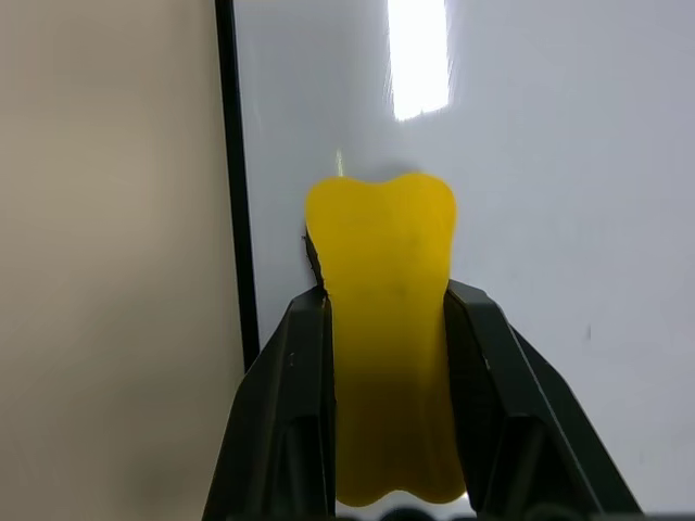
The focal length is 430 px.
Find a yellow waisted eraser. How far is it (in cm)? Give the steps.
Position in the image: (382, 236)
Edges: (379, 184), (391, 489)
Apparent span = sqrt((391 - 379)^2 + (489 - 184)^2) = 305 px
True span ≈ 6.0 cm
Depth = focal length * true span / apparent span = 430 * 6.0 / 305 = 8.5 cm
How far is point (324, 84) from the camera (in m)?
0.097
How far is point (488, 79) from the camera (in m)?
0.098
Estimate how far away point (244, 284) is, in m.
0.100
